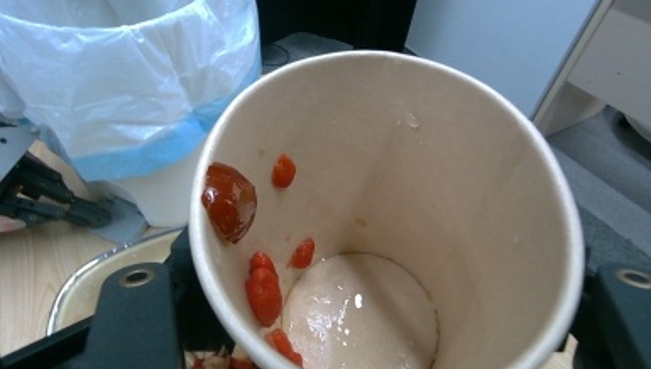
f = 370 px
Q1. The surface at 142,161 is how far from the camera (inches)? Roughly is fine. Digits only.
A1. 12

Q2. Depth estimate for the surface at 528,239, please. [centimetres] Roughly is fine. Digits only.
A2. 8

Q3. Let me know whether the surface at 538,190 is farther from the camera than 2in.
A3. Yes

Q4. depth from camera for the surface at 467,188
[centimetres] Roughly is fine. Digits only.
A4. 11

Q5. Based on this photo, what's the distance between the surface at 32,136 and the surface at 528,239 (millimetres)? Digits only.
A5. 393

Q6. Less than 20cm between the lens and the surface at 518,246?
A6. Yes

